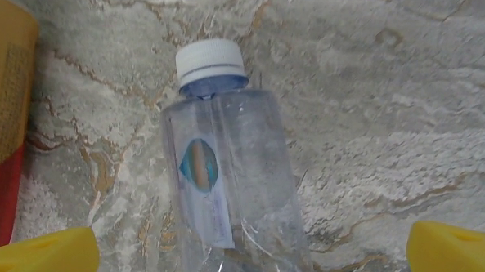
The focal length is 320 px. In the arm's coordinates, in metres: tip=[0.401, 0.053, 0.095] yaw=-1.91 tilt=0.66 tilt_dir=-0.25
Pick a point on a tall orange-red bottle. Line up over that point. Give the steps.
Tall orange-red bottle: pixel (6, 86)
Spot straight below the gripper: (261, 217)
Offset right in the picture ≈ -0.118 m
Offset up in the picture ≈ 0.064 m
Picture right, in the arm's axes = (cos(yaw), sin(yaw)) = (cos(-1.91), sin(-1.91)) = (-0.333, -0.943)
Picture up, in the arm's axes = (-sin(yaw), cos(yaw)) = (0.943, -0.333)
Move = offset right * picture right + offset up * picture up = -0.118 * (-0.333, -0.943) + 0.064 * (0.943, -0.333) = (0.100, 0.090) m
Target = tip + move = (0.401, 0.053) + (0.100, 0.090) = (0.501, 0.143) m
Length of the move = sqrt(0.100^2 + 0.090^2) = 0.135 m
Already lined up (within 0.02 m)? 0.135 >= 0.02, so no
